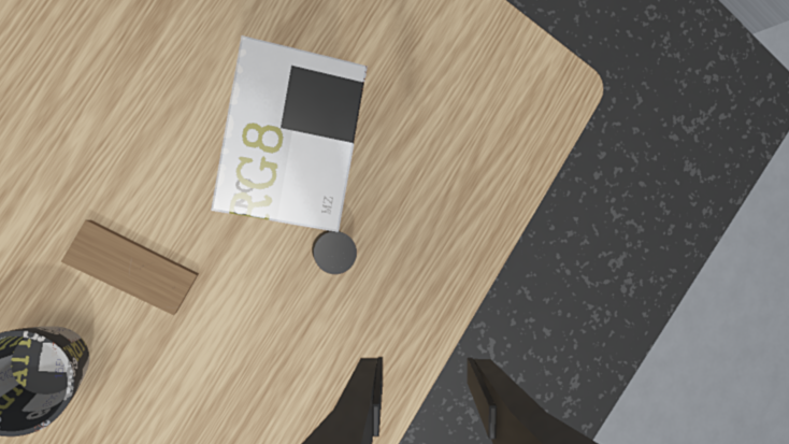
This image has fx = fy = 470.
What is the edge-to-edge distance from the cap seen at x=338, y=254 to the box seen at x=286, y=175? ~0.7 cm
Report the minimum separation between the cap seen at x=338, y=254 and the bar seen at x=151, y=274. ~6.7 cm
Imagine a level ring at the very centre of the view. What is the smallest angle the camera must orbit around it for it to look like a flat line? ~77°
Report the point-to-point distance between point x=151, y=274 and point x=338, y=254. ~10.6 cm
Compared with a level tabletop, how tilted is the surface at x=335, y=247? ~0°
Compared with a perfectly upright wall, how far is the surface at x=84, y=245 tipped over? ~90°
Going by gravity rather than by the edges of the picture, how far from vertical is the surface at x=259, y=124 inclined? ~90°
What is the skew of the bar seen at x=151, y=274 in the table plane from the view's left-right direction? ~29°
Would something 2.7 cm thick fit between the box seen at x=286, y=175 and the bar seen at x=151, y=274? yes
